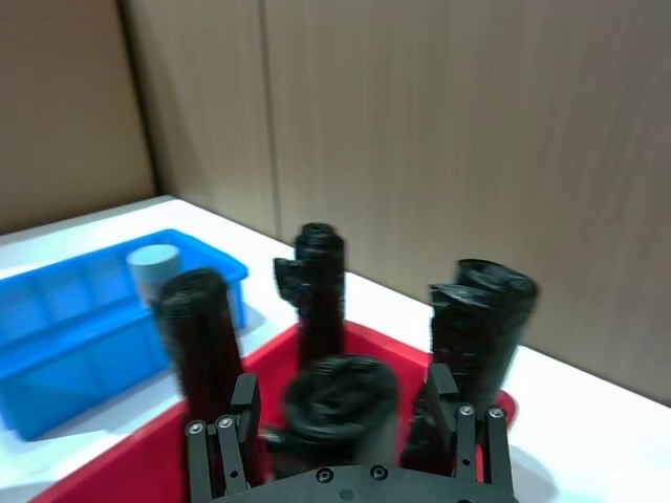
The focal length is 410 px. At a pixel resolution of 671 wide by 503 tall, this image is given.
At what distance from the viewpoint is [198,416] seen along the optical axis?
23.3cm

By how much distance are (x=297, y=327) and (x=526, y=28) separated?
11.90 inches

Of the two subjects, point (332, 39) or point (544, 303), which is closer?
point (544, 303)

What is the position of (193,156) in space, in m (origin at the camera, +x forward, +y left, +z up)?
(0.773, 0.263, 0.179)

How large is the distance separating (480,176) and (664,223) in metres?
0.150

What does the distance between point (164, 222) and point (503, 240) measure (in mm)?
599

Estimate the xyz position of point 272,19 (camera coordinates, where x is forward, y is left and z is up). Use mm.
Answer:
(520, 78, 296)

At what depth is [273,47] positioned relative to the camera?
536 millimetres

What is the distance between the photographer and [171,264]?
17.03 inches

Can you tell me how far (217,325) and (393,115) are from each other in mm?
321

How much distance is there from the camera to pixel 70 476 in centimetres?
22.3

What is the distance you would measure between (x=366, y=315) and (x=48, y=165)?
65.8 centimetres

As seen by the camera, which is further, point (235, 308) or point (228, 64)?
point (228, 64)

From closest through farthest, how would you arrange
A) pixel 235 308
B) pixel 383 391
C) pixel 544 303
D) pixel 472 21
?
1. pixel 383 391
2. pixel 472 21
3. pixel 544 303
4. pixel 235 308

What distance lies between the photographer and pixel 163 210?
818mm

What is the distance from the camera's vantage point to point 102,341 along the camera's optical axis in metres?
0.341

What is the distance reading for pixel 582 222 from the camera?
0.351m

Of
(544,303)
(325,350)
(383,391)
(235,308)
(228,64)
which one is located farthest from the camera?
(228,64)

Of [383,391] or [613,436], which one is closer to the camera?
[383,391]

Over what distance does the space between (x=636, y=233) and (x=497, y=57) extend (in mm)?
186

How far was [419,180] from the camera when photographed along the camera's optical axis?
1.478 ft

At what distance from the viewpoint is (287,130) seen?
0.569m

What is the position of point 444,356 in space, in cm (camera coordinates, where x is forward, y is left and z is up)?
(24.0, -6.4, -6.1)
